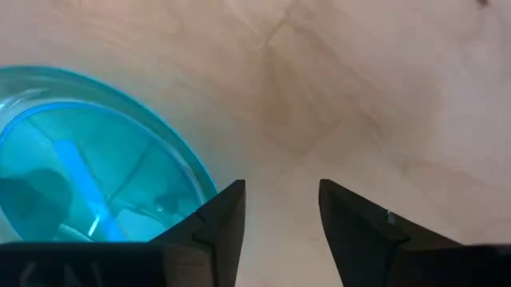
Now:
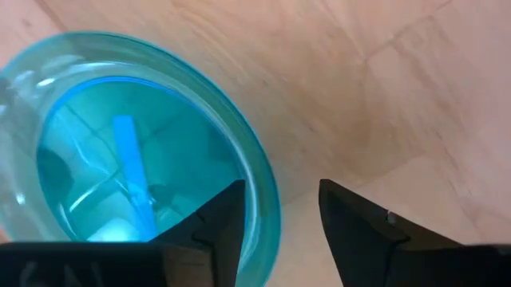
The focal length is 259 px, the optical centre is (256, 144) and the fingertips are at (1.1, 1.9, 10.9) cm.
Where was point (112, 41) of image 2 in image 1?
[30, 70]
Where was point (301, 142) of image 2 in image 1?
[228, 132]
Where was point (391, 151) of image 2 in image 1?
[313, 123]
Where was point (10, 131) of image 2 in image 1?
out of view
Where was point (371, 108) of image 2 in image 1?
[284, 86]
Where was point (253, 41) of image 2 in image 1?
[160, 45]
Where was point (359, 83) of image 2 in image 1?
[266, 65]
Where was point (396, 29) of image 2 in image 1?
[286, 6]
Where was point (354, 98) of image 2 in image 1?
[266, 81]
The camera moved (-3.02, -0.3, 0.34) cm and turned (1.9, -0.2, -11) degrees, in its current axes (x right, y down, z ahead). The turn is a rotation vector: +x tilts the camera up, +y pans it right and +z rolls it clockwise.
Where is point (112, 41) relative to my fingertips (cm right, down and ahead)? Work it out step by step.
In image 1: (30, 70)
Lens distortion: small
Without the rotation = (30, 70) rotated by (-1.9, 0.2, 11) degrees = (51, 38)
Disparity in x = 51 − 112 = -61 px
Pixels from centre = 51 − 256 = -205 px
Depth = (focal length × move right − pixels from centre × move ahead) / disparity = (259 × (-3.02) − (-205) × 0.34) / (-61) = (-782.18 − (-69.7)) / (-61) = -712.48 / (-61) = 11.7 cm
Right of the camera ≈ -6.6 cm
Down from the camera ≈ -4.8 cm
From the fingertips = (right, down, depth) − fingertips = (-6.6, -4.8, 11.7) − (1.1, 1.9, 10.9) = (-7.7, -6.7, 0.8) cm
Between the fingers? no
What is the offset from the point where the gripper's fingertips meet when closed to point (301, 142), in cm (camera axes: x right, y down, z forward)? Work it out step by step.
In image 1: (228, 132)
Lens distortion: small
Without the rotation = (228, 132) rotated by (-1.9, 0.2, 11) degrees = (231, 136)
Disparity in x = 231 − 301 = -70 px
Pixels from centre = 231 − 256 = -25 px
Depth = (focal length × move right − pixels from centre × move ahead) / disparity = (259 × (-3.02) − (-25) × 0.34) / (-70) = (-782.18 − (-8.5)) / (-70) = -773.68 / (-70) = 11.1 cm
Right of the camera = (x − centre x) × depth / focal length = (301 − 256) × 11.1 / 259 = 1.9 cm
Down from the camera = (y − centre y) × depth / focal length = (142 − 144) × 11.1 / 259 = -0.1 cm
From the fingertips = (right, down, depth) − fingertips = (1.9, -0.1, 11.1) − (1.1, 1.9, 10.9) = (0.8, -2.0, 0.2) cm
Between the fingers? maybe
